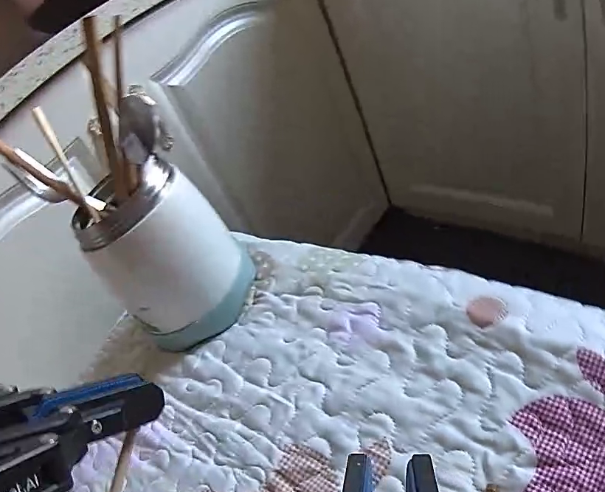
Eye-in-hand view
What distance is the surface at (263, 442) from the camera at? 253 millimeters.
What distance is the surface at (240, 63) from the camera at? 683 millimeters.
What distance is the surface at (540, 188) from the camera at? 792 millimeters.
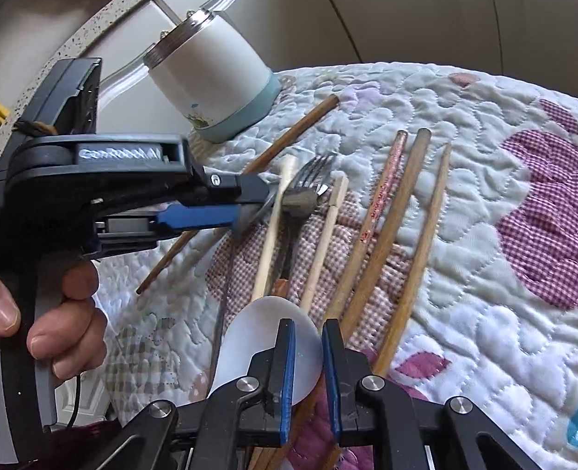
What distance is the surface at (82, 272) from the camera at? 112 millimeters.
What distance is the surface at (380, 256) from the camera at? 135 millimeters.
What distance is the surface at (297, 279) from the camera at? 156 millimeters.
